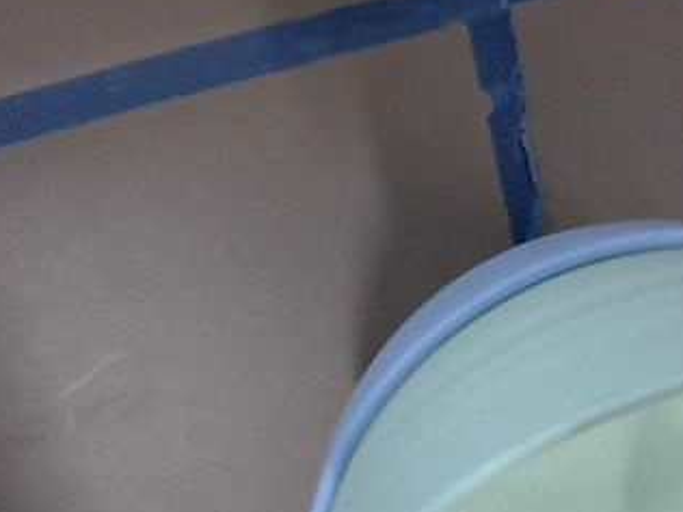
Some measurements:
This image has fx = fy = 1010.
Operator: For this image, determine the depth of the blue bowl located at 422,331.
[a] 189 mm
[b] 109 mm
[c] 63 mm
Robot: a
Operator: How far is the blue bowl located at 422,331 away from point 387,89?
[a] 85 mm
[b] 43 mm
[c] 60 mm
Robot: c
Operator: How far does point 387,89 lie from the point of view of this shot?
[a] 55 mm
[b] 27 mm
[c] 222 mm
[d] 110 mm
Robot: c
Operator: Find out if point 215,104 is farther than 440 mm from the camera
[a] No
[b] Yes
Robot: a
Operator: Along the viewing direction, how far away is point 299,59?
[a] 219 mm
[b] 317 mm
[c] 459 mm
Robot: a
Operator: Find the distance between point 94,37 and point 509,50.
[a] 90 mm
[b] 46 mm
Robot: a
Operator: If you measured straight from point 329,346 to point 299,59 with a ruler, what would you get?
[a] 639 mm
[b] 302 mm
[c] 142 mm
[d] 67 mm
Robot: d
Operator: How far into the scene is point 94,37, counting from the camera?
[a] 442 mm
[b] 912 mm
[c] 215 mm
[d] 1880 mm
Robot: c
